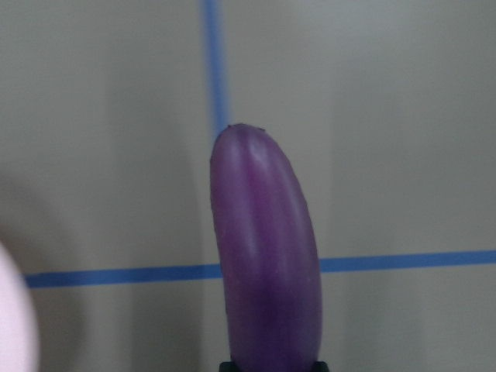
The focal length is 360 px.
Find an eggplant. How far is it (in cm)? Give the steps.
Position in the image: (262, 224)
Opposite edges: (219, 254), (314, 242)
Size in pixels = sqrt((314 - 219)^2 + (254 - 242)^2) = 96 px
Physical size ≈ 3.9 cm
Depth = focal length * physical size / size in pixels = 360 * 3.9 / 96 = 14.6 cm
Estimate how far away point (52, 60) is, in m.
0.248
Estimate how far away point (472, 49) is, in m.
0.281
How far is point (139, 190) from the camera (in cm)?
24.8
